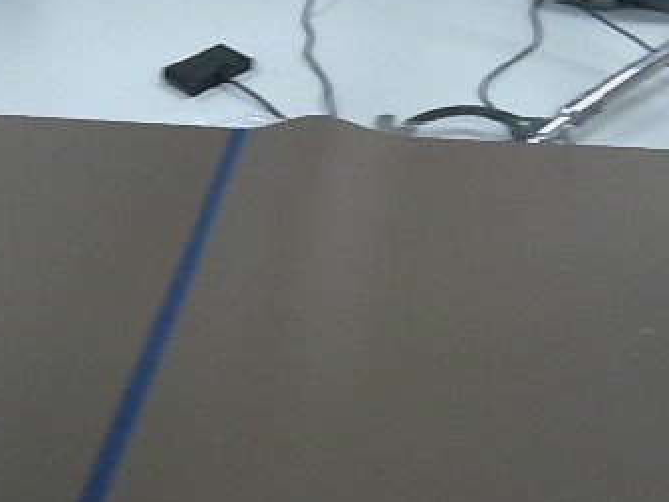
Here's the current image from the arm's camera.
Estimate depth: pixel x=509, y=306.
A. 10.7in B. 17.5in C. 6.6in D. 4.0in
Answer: B. 17.5in
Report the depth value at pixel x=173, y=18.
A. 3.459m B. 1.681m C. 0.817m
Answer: C. 0.817m
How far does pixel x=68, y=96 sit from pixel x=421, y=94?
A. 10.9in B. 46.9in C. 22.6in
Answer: A. 10.9in
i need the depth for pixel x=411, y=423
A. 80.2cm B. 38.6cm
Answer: B. 38.6cm
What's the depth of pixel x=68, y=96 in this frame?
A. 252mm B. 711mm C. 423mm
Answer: B. 711mm
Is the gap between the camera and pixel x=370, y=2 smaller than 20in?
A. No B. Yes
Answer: A. No
